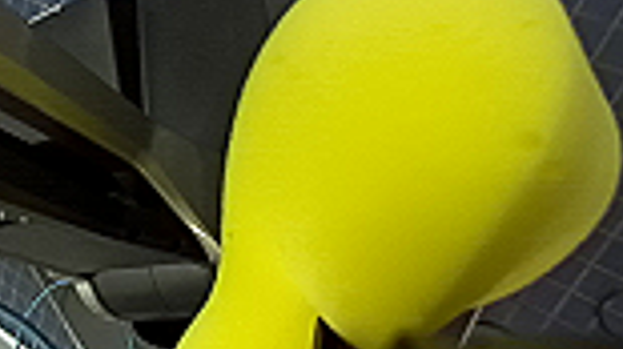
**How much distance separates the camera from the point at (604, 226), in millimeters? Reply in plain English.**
Maybe 550 mm.

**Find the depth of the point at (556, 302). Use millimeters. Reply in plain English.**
Roughly 587 mm from the viewpoint.

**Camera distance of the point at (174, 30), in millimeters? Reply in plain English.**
The camera is 411 mm from the point at (174, 30).

